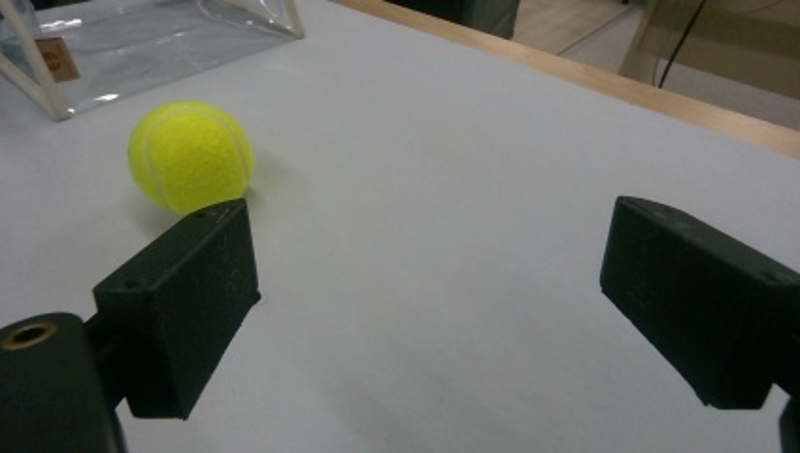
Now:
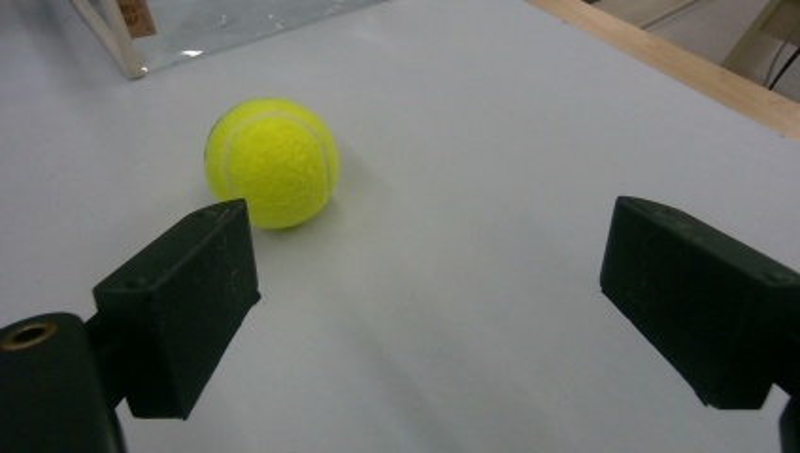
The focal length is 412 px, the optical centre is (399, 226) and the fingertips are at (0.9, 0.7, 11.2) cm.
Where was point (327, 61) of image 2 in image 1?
[244, 90]
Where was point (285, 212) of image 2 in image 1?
[207, 192]
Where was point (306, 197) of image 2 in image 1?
[224, 177]
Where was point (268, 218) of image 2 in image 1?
[191, 199]
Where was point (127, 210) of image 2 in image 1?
[59, 222]
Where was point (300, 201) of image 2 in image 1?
[219, 181]
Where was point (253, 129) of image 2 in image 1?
[169, 121]
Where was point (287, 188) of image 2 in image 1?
[205, 169]
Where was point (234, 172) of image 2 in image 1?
[156, 159]
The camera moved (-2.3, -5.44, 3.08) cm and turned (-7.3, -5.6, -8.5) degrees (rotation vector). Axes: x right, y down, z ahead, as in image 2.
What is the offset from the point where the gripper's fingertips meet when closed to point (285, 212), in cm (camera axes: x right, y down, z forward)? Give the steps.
Same point in image 1: (207, 192)
Lens distortion: small
With the camera's turn undone = (207, 192) rotated by (7.3, 5.6, 8.5) degrees = (261, 116)
Parallax in y = 116 − 212 = -96 px
Pixels from centre = 116 − 226 = -110 px
Depth = (focal length × move down − pixels from centre × move ahead) / parallax = (412 × (-5.44) − (-110) × 3.08) / (-96) = (-2241.28 − (-338.8)) / (-96) = -1902.48 / (-96) = 19.8 cm
Right of the camera = (x − centre x) × depth / focal length = (285 − 399) × 19.8 / 412 = -5.5 cm
Down from the camera = (y − centre y) × depth / focal length = (212 − 226) × 19.8 / 412 = -0.7 cm
From the fingertips = (right, down, depth) − fingertips = (-5.5, -0.7, 19.8) − (0.9, 0.7, 11.2) = (-6.4, -1.4, 8.6) cm
Would closing now pinch that exact spot? no
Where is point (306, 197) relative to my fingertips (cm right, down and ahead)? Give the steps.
Same point in image 1: (224, 177)
Lens distortion: small
With the camera's turn undone = (224, 177) rotated by (7.3, 5.6, 8.5) degrees = (279, 103)
Parallax in y = 103 − 197 = -94 px
Pixels from centre = 103 − 226 = -123 px
Depth = (focal length × move down − pixels from centre × move ahead) / parallax = (412 × (-5.44) − (-123) × 3.08) / (-94) = (-2241.28 − (-378.84)) / (-94) = -1862.44 / (-94) = 19.8 cm
Right of the camera = (x − centre x) × depth / focal length = (306 − 399) × 19.8 / 412 = -4.5 cm
Down from the camera = (y − centre y) × depth / focal length = (197 − 226) × 19.8 / 412 = -1.4 cm
From the fingertips = (right, down, depth) − fingertips = (-4.5, -1.4, 19.8) − (0.9, 0.7, 11.2) = (-5.4, -2.1, 8.6) cm
Would closing now pinch that exact spot? no
